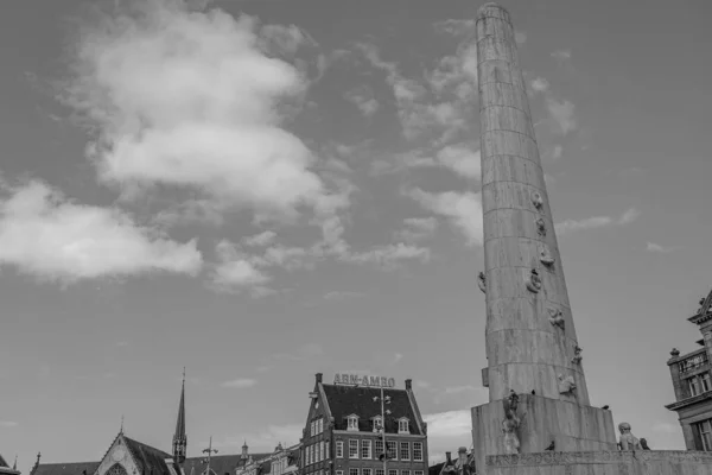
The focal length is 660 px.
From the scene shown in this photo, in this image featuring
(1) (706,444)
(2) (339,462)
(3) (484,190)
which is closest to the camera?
(3) (484,190)

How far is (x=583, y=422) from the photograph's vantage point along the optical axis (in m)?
15.2

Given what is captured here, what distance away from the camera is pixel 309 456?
65125 millimetres

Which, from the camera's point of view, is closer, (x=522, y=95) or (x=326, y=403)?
(x=522, y=95)

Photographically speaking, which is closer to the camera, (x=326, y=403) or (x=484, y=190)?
(x=484, y=190)

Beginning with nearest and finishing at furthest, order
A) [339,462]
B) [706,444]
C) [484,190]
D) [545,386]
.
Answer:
[545,386]
[484,190]
[706,444]
[339,462]

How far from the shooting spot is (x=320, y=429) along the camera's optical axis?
209 feet

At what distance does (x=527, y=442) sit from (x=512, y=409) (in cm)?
76

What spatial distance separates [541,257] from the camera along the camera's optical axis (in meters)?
17.0

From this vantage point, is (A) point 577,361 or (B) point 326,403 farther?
(B) point 326,403

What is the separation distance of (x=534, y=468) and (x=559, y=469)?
0.44 m

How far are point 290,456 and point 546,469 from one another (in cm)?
6220

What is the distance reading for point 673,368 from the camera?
37094 millimetres

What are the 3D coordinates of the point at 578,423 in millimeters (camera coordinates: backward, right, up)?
(-15109, 5062, -4225)

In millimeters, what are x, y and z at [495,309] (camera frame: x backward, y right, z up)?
(-16453, 3455, -1779)

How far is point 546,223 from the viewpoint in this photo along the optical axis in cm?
1775

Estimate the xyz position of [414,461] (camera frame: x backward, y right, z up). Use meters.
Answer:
(-62.28, 5.51, -20.98)

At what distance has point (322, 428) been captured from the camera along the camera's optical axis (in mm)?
63594

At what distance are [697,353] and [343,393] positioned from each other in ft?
122

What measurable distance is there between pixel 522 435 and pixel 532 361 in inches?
74.7

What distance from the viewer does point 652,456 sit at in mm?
11781

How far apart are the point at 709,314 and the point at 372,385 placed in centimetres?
3796

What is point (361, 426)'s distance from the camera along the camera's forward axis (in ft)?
208
